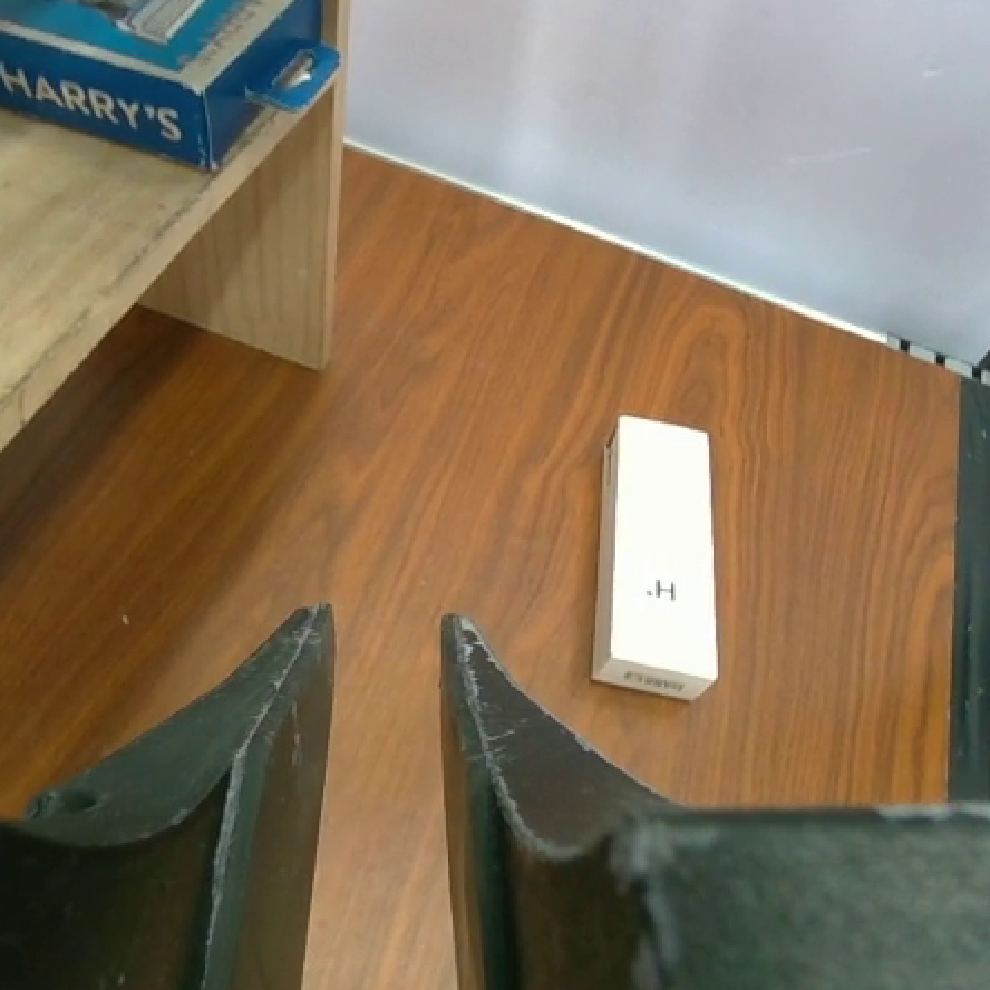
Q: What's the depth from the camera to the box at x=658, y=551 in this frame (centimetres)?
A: 48.1 cm
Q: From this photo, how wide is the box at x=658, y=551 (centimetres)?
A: 6.2 cm
